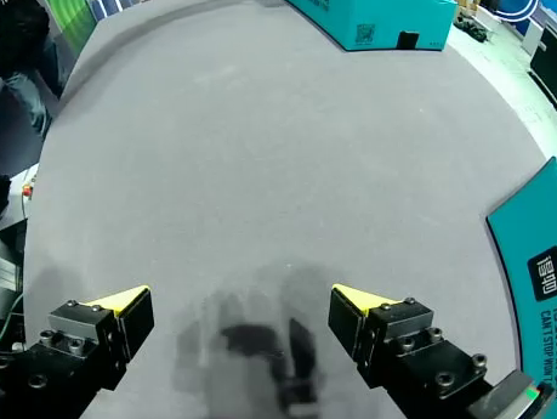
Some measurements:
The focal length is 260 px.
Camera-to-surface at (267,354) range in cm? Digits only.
20.8
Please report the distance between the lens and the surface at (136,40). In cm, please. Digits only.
46.5
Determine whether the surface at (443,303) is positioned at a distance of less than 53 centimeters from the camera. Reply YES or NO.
YES
